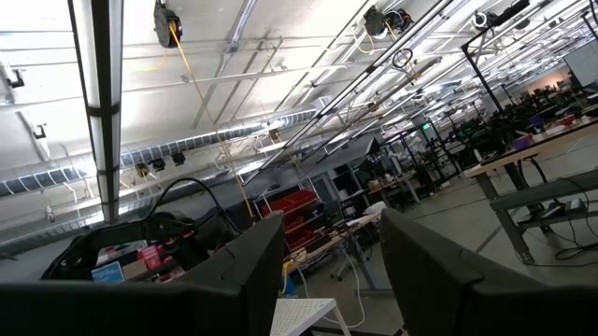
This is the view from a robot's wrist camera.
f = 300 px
range the spot at pixel (419, 153) to the spot at pixel (318, 129) (m):
1.8
measured depth of the spot at pixel (318, 129) (m):
5.2
estimated depth of the spot at pixel (418, 57) (m):
4.7
less depth (the spot at pixel (334, 152) vs the spot at pixel (271, 203)):
spot at pixel (271, 203)
the spot at pixel (525, 172) depth (m):
2.9
